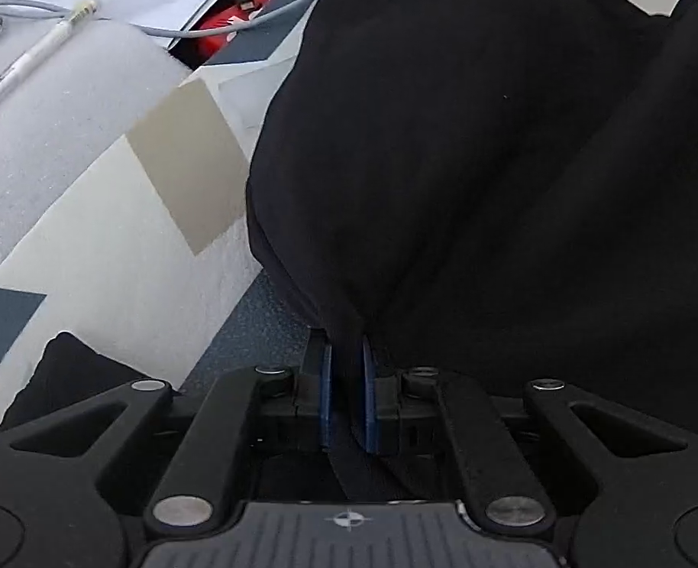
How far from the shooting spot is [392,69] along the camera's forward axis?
7.50 inches

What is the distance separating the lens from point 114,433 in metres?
0.078

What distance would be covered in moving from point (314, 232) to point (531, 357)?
7.4 centimetres

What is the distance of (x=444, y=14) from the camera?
0.198 m

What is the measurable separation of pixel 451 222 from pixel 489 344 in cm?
4.2

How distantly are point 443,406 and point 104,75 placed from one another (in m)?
0.238

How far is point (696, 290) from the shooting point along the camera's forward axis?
6.49 inches

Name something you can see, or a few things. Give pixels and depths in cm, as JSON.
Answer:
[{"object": "white cloth bearing coloured shapes", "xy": [184, 163], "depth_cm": 23.2}, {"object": "white pen", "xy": [0, 93], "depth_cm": 22.2}, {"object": "black garment", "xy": [534, 131], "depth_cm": 19.7}]

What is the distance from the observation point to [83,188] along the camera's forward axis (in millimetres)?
215

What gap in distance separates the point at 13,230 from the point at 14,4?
0.207 m

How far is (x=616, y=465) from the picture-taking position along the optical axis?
68mm

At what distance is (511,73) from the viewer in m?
0.193

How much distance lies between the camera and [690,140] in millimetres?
191

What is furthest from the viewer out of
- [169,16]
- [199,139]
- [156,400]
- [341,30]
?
[169,16]

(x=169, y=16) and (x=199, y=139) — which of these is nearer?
(x=199, y=139)

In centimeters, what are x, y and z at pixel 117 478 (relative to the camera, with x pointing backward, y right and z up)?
(-7.1, -3.1, -2.8)

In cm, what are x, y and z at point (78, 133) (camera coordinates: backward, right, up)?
(-22.7, -12.1, 6.4)

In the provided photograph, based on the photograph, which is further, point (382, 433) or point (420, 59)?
point (420, 59)
